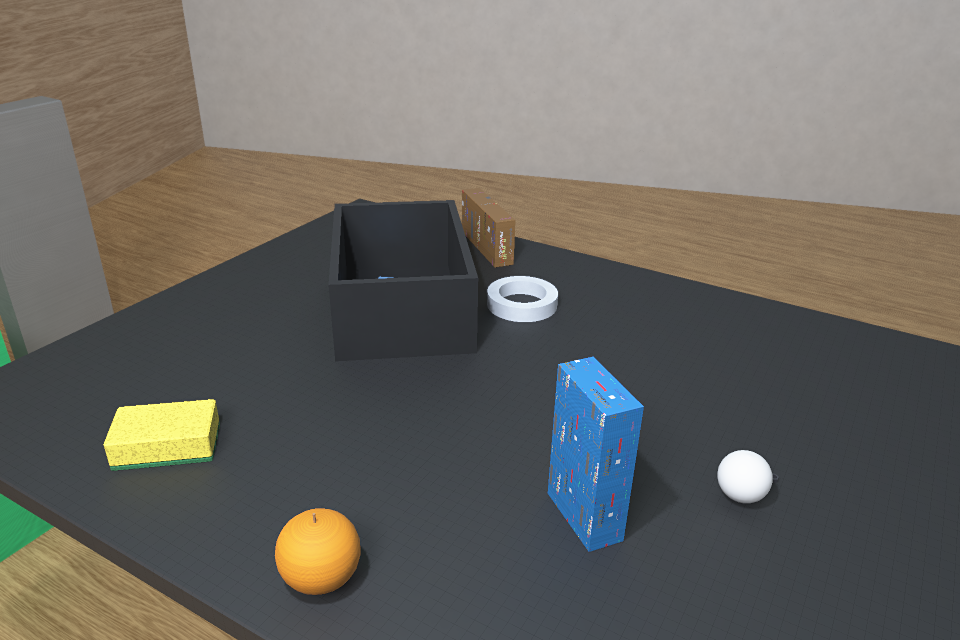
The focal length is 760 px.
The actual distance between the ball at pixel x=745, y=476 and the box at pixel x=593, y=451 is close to 19.6 centimetres.
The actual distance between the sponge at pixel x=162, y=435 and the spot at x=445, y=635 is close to 40.1 centimetres.
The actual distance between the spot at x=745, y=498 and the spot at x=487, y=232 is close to 69.2 centimetres.
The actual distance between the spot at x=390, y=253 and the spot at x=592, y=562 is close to 71.1 centimetres.
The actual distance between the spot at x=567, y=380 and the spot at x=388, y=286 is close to 36.3 centimetres.
